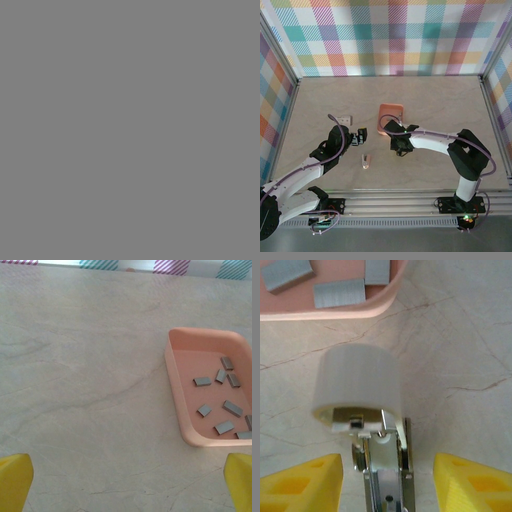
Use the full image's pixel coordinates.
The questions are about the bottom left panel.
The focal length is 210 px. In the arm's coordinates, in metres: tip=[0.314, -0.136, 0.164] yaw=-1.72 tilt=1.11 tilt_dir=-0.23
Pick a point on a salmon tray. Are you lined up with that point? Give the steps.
Salmon tray: at (177, 386)
Going straight down, the gripper lands at: (103, 507)
Gap right in the picture ≈ 0.085 m
Gap up in the picture ≈ 0.136 m
Picture right, in the arm's axes = (cos(yaw), sin(yaw)) = (cos(-1.72), sin(-1.72)) = (-0.149, -0.989)
Picture up, in the arm's axes = (-sin(yaw), cos(yaw)) = (0.989, -0.149)
Move = gap right · picture right + gap up · picture up = 0.085 · (-0.149, -0.989) + 0.136 · (0.989, -0.149) = (0.122, -0.104) m
Goal = tip + move = (0.314, -0.136) + (0.122, -0.104) = (0.436, -0.240) m
Length of the move = √(0.122² + (-0.104)²) = 0.160 m
Lined up (within 0.02 m)? 0.160 ≥ 0.02, so no
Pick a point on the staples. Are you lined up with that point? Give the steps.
Staples: at (232, 408)
Going straight down, the gripper lands at: (103, 507)
Gap right in the picture ≈ 0.173 m
Gap up in the picture ≈ 0.123 m
Picture right, in the arm's axes = (cos(yaw), sin(yaw)) = (cos(-1.72), sin(-1.72)) = (-0.149, -0.989)
Picture up, in the arm's axes = (-sin(yaw), cos(yaw)) = (0.989, -0.149)
Move = gap right · picture right + gap up · picture up = 0.173 · (-0.149, -0.989) + 0.123 · (0.989, -0.149) = (0.096, -0.189) m
Goal = tip + move = (0.314, -0.136) + (0.096, -0.189) = (0.410, -0.325) m
Length of the move = √(0.096² + (-0.189)²) = 0.212 m
Lined up (within 0.02 m)? 0.212 ≥ 0.02, so no
